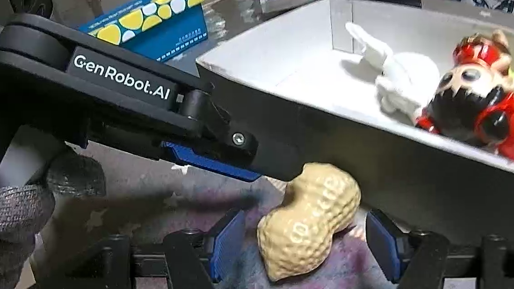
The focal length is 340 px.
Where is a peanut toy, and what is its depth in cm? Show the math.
Location: (321, 202)
Endpoints: (267, 273), (343, 171)
Apparent span = sqrt((343 - 267)**2 + (273 - 171)**2) = 127 px
Real span ~ 7.1 cm
Distance from the camera = focal length * real span / apparent span = 340 * 7.1 / 127 = 19.0 cm
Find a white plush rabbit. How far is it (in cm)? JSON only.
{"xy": [409, 77], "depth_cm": 25.4}
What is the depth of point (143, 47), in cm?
43.6
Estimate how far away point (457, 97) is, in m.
0.18
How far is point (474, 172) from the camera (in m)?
0.14
